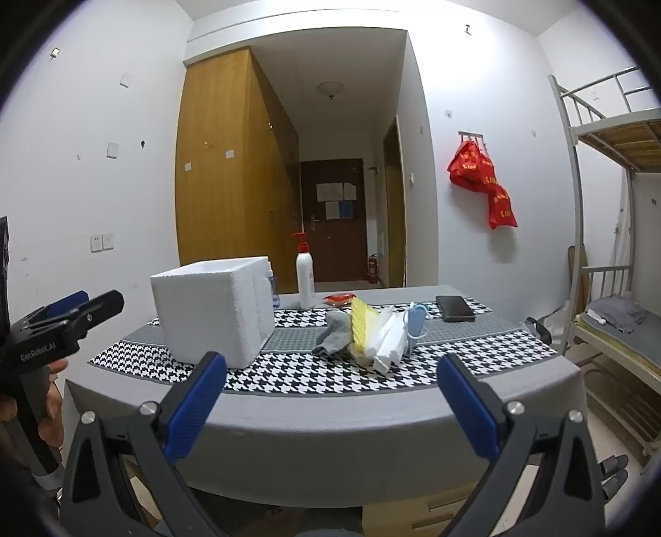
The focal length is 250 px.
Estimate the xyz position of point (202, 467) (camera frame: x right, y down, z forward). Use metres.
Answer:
(-0.184, 0.267, 0.253)

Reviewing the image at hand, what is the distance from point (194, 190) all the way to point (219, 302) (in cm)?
164.5

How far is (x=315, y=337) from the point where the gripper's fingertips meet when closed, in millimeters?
374

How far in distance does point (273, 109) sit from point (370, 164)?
6.851 ft

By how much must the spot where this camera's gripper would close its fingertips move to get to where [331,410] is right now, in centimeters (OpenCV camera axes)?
(-0.1, 12.1, 15.3)

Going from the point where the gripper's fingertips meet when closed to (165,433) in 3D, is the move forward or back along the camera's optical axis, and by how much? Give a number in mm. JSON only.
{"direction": "back", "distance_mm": 72}

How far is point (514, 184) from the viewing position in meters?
1.375

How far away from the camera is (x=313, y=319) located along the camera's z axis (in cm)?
59.1

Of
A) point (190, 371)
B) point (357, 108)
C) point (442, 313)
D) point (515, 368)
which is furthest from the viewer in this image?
point (357, 108)

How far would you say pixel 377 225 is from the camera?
3.913 metres

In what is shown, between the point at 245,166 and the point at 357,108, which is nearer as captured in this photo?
the point at 245,166

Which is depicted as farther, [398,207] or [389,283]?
[389,283]

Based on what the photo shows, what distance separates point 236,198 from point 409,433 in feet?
5.632

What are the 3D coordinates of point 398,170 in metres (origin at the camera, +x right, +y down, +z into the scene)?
(0.816, -1.334, 2.771)

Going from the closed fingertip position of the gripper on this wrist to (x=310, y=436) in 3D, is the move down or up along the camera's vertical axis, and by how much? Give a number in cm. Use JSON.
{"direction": "down", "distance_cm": 13.8}

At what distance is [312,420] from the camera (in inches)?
10.37

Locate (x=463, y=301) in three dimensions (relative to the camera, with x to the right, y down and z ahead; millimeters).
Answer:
(343, 53, 594)

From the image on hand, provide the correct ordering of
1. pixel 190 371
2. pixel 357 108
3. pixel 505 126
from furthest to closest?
pixel 357 108, pixel 505 126, pixel 190 371

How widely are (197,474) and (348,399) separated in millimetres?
265

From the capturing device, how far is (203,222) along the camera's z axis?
1645mm

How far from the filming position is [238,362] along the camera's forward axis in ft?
1.239

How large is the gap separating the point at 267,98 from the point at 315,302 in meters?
2.318

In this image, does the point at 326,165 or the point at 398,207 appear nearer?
the point at 398,207

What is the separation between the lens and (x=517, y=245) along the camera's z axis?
4.817 feet

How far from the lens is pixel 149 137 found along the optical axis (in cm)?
117.5

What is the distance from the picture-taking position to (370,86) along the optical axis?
2223 millimetres

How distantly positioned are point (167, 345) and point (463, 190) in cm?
171.0
